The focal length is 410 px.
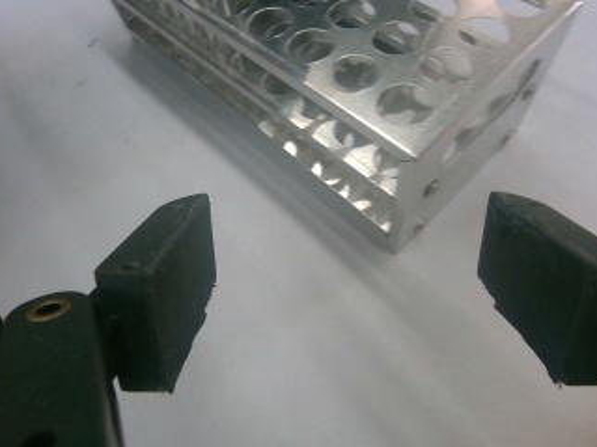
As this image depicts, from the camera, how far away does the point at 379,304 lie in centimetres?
17.5

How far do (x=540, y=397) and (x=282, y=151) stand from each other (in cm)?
16.4

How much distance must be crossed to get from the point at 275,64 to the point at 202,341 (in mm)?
119

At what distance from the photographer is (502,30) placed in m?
0.144

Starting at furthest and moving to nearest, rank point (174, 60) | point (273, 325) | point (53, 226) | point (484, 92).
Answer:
point (174, 60), point (53, 226), point (273, 325), point (484, 92)

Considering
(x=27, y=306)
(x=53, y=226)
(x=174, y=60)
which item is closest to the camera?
(x=27, y=306)

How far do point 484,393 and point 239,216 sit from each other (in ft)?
0.440

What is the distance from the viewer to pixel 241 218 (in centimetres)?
20.6

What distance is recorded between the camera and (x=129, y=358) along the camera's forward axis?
75mm

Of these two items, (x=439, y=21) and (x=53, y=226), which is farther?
(x=53, y=226)

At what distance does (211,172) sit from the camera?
222 millimetres

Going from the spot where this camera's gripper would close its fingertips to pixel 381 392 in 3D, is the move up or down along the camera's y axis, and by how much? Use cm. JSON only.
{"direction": "down", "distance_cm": 5.8}

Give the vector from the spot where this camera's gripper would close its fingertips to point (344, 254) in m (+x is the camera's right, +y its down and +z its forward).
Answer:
(0.007, 0.006, 0.077)

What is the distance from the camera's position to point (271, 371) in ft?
0.552

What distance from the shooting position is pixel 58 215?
8.76 inches

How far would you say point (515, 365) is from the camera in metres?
0.156

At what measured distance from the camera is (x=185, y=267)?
0.086 meters

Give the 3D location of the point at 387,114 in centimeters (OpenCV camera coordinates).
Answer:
(3.0, -3.6, 13.4)

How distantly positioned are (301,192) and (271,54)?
0.238 feet

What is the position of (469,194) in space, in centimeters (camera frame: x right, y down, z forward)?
(8.4, -1.4, 19.5)

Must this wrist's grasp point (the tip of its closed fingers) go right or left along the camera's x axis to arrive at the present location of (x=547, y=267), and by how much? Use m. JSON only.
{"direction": "right", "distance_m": 0.035}

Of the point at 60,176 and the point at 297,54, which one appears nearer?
the point at 297,54

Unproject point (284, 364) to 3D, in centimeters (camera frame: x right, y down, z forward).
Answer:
(-0.6, 5.9, 16.9)

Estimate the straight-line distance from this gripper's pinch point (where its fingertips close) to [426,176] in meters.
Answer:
0.050

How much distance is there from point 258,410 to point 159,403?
1.64 inches

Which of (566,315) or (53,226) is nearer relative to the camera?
(566,315)

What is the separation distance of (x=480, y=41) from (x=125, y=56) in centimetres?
23.2
